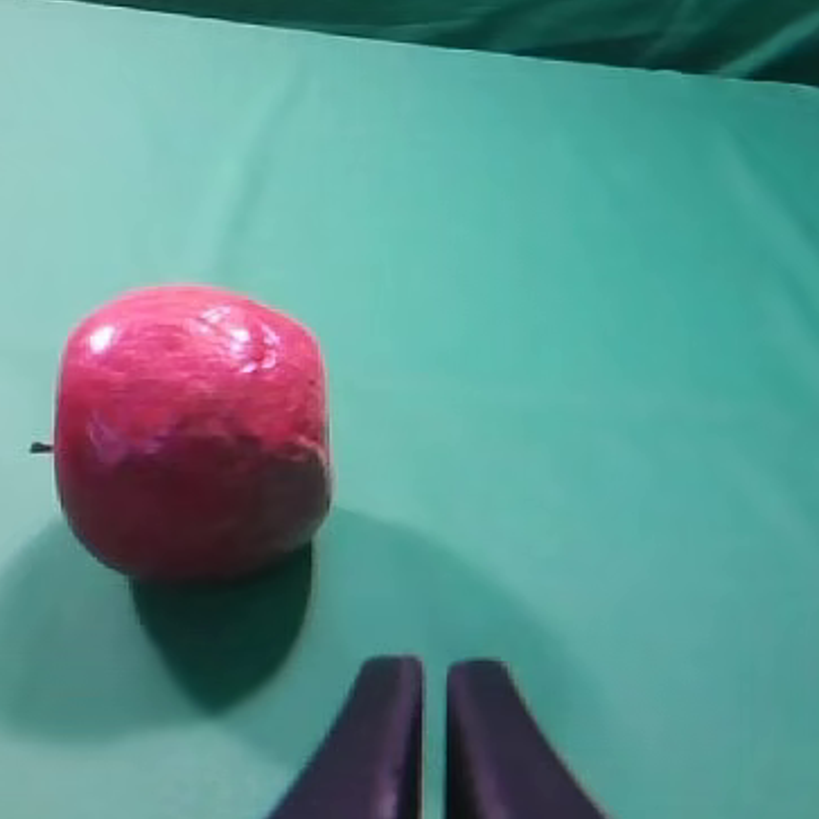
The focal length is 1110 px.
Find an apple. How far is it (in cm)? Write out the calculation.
Pixel: (188, 434)
Edge pixels: (192, 287), (192, 580)
Apparent size = 580 - 287 = 293 px
Real size: about 7.7 cm
Distance from the camera = focal length * real size / apparent size = 1110 * 7.7 / 293 = 29.2 cm
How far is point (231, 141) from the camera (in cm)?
54.4
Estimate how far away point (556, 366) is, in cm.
41.4
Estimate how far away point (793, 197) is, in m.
0.544
